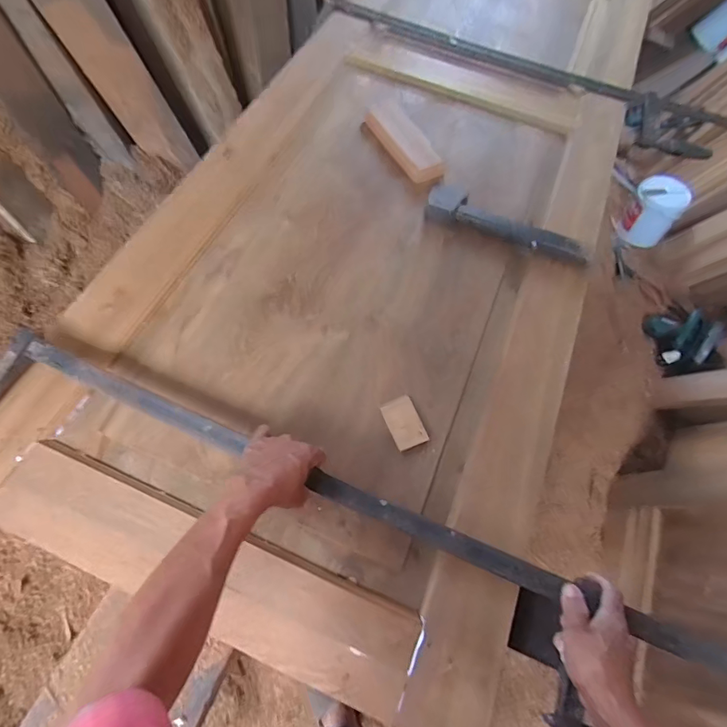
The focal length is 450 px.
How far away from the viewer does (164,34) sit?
1.008m

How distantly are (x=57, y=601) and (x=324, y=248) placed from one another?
3.419ft

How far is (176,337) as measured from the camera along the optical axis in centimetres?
73.4

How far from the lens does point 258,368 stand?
708 mm

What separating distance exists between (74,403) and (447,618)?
611 mm

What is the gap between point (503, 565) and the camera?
1.834ft

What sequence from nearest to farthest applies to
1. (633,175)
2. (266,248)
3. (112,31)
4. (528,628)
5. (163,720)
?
(163,720)
(528,628)
(266,248)
(112,31)
(633,175)

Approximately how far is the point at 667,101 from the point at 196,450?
1997 mm

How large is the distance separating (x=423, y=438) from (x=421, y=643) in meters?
0.260

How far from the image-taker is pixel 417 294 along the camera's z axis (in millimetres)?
806

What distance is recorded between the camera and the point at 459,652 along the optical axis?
0.553 meters

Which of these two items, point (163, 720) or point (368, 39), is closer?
point (163, 720)

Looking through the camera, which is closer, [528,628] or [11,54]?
[528,628]

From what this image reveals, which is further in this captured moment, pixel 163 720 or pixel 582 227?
pixel 582 227

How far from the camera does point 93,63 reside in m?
0.934

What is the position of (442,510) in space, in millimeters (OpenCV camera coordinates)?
(111, 208, 631)

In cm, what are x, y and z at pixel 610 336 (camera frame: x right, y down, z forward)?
(83.1, -9.2, 150.2)

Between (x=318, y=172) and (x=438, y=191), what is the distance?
25.1 centimetres

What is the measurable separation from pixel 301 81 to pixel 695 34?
5.165 ft

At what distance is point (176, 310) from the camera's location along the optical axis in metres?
0.756

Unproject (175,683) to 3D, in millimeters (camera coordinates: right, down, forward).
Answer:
(-152, 257, 359)

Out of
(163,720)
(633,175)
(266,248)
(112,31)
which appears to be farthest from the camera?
(633,175)

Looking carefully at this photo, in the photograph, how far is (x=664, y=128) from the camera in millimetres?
1622
